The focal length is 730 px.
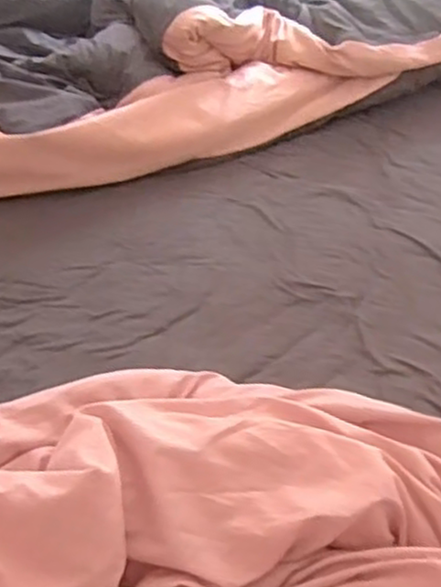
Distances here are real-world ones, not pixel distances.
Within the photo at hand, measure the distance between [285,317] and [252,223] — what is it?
0.22m

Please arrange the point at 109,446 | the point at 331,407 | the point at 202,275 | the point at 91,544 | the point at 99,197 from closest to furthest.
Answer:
the point at 91,544
the point at 109,446
the point at 331,407
the point at 202,275
the point at 99,197

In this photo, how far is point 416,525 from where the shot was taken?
861 mm

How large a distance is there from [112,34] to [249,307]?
1.971 feet

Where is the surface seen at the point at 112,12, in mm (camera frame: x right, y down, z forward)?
(-221, -581, 1517)

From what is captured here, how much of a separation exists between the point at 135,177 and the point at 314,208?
13.45 inches

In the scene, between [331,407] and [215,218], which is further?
[215,218]

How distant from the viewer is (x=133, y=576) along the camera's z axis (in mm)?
827

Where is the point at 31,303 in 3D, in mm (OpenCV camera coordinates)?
(-305, 16, 1191)

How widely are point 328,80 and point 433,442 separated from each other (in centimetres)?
81.3

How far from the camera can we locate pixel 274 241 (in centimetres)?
128.1

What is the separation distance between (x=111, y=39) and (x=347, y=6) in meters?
0.49

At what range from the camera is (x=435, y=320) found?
1.19m

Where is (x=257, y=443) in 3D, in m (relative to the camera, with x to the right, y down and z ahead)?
(0.045, 0.181, 0.870)

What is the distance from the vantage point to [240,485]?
848 millimetres

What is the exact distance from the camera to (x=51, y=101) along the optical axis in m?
1.31

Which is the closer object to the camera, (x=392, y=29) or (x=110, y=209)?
(x=110, y=209)

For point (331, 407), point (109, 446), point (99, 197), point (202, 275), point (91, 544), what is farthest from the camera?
point (99, 197)

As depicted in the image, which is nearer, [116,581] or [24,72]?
[116,581]

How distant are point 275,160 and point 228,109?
0.14m

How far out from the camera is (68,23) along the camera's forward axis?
1530mm

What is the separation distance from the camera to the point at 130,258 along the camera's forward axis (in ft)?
4.09

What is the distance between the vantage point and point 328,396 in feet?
3.20
